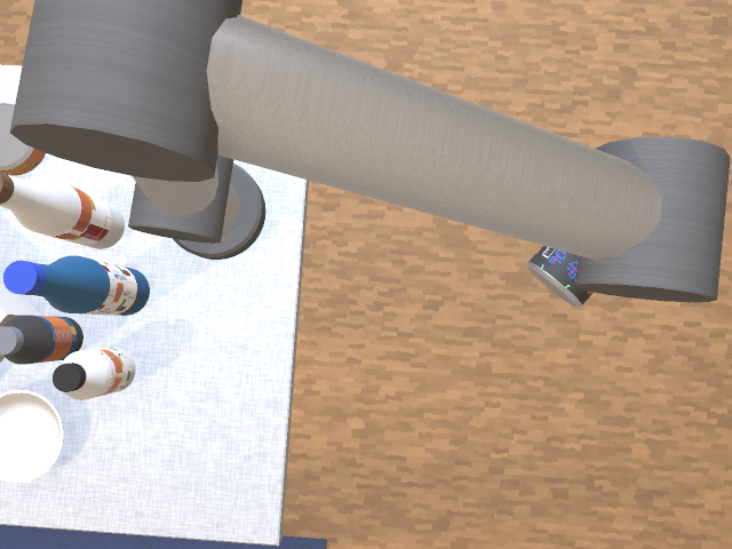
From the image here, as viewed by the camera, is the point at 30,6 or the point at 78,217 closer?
the point at 78,217

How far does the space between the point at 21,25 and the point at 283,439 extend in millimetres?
1500

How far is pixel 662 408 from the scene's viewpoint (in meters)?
1.544

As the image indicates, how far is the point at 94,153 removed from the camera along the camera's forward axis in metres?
0.301

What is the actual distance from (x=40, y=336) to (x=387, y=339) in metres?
0.985

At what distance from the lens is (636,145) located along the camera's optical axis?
41.7cm

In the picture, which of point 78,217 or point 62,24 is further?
point 78,217

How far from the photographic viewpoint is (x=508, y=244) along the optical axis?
5.204 ft

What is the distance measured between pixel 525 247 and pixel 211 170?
4.494 ft

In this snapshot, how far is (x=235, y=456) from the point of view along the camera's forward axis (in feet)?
2.487

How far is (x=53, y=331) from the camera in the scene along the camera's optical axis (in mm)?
705

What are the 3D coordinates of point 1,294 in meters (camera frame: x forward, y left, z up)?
(0.738, 0.434, -0.024)

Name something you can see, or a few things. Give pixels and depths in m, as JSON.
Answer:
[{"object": "bottle", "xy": [39, 339], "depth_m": 0.682}]

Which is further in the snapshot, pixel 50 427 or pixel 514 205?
pixel 50 427

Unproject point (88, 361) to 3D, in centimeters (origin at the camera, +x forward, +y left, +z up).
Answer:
(67.7, 30.3, -9.6)

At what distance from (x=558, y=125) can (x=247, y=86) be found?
1.460 metres

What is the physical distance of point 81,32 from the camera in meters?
0.259

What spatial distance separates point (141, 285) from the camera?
75.1cm
